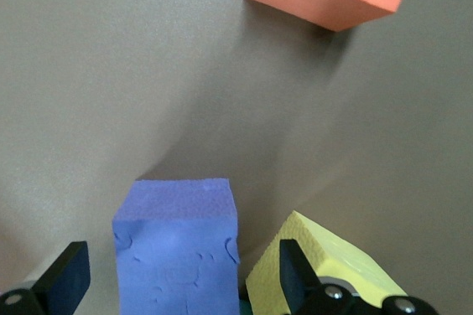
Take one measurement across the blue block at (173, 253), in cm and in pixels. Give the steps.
Actual size ~ 5.7 cm
Endpoints: (116, 255), (236, 252)
Size in pixels = sqrt((236 - 116)**2 + (255 - 252)**2) = 120 px
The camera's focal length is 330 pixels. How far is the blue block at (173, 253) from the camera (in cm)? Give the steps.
Distance from the camera = focal length * actual size / size in pixels = 330 * 5.7 / 120 = 15.7 cm
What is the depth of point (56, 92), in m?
0.198
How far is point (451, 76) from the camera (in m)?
0.203
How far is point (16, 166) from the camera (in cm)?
20.4
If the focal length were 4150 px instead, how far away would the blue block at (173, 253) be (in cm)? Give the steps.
Distance from the camera = focal length * actual size / size in pixels = 4150 * 5.7 / 120 = 197.1 cm
